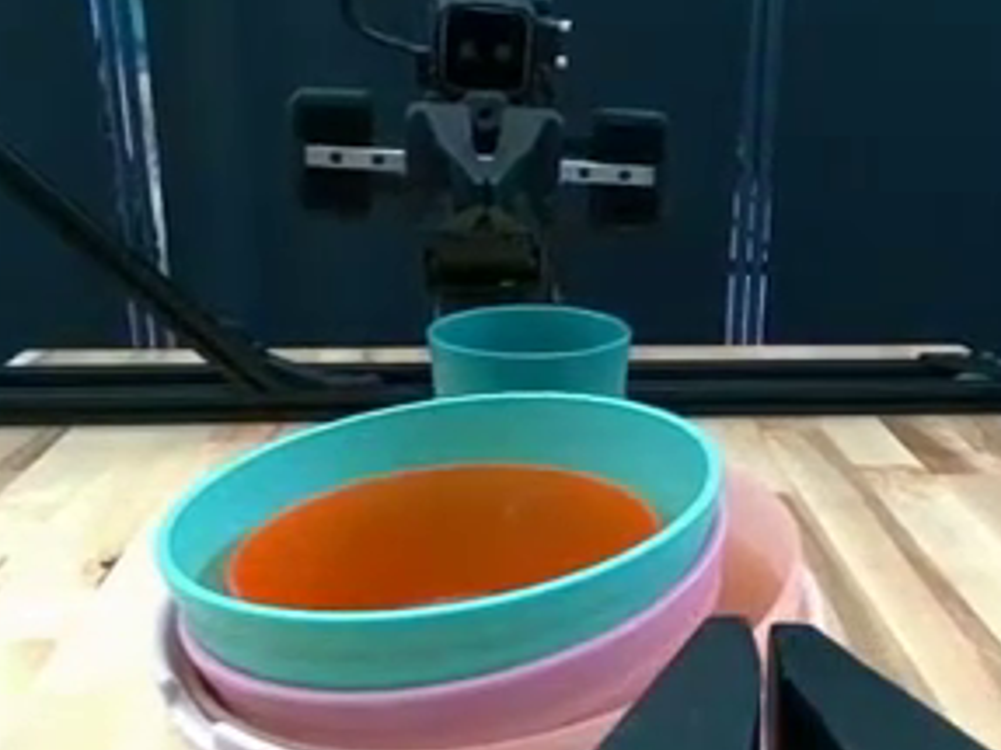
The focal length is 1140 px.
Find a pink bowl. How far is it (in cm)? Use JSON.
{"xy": [503, 706], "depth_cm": 24.6}
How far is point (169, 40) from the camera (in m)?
1.508
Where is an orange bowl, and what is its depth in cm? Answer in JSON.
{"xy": [434, 535], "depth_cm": 36.6}
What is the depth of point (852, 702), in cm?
8.5
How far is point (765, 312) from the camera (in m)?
1.675
